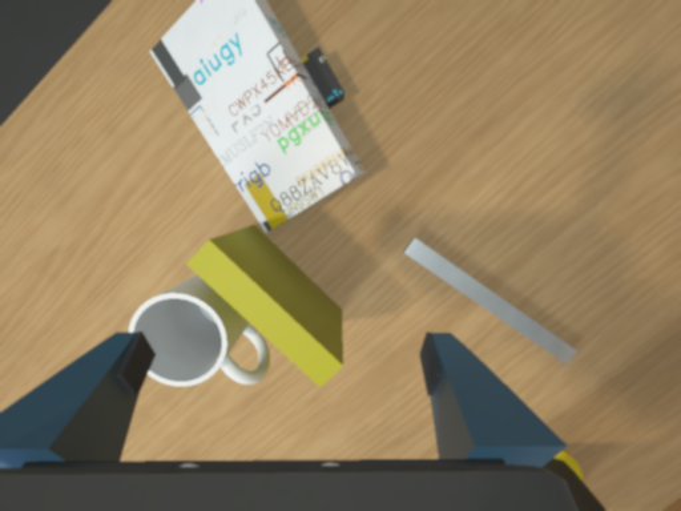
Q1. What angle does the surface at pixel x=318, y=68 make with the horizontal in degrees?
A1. 0

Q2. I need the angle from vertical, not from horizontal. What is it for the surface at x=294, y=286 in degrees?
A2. 0

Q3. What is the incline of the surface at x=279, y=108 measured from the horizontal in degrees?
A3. 18

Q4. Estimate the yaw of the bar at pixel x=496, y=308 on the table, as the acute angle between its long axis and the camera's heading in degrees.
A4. 55

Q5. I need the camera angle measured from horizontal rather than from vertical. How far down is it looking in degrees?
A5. 80

